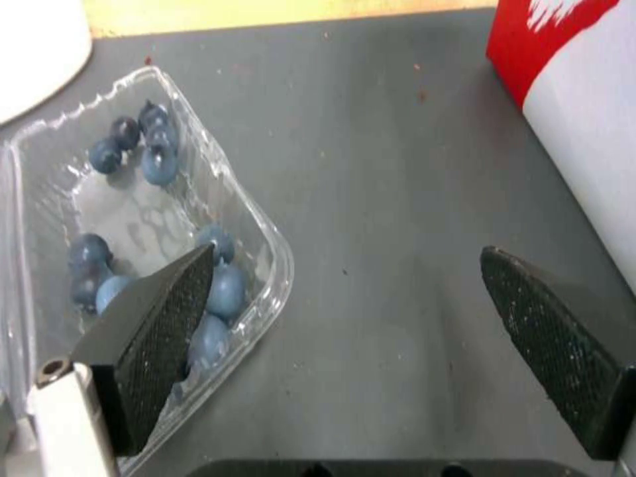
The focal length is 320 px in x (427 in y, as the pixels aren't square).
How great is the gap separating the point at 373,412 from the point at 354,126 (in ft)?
0.508

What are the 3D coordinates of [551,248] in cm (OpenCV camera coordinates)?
(12.0, 0.3, 16.1)

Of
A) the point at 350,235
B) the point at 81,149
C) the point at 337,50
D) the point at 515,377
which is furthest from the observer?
the point at 337,50

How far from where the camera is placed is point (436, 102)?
23.8 centimetres

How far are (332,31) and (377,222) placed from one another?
20.8cm

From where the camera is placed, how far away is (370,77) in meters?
0.267

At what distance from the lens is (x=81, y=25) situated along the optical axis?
0.308m

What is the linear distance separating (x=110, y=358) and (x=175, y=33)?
1.195 feet

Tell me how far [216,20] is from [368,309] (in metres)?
0.330

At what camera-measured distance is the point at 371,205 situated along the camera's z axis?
18.9cm

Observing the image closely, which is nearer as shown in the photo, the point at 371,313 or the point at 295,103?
the point at 371,313

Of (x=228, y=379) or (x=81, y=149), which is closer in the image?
(x=228, y=379)

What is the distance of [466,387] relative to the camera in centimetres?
13.0

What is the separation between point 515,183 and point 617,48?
0.218ft

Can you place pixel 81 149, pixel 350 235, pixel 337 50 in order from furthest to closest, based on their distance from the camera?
pixel 337 50 → pixel 81 149 → pixel 350 235

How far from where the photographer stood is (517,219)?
6.80 inches

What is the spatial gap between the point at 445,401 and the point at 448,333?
0.94 inches

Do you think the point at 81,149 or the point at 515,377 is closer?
the point at 515,377

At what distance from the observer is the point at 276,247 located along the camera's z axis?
0.179 meters

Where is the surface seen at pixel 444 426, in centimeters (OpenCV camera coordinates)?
(5.0, 5.4, 12.4)

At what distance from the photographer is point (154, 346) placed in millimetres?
80

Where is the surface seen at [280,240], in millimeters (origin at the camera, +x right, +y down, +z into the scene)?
(-21, 0, 182)

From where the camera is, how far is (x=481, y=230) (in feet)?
0.560
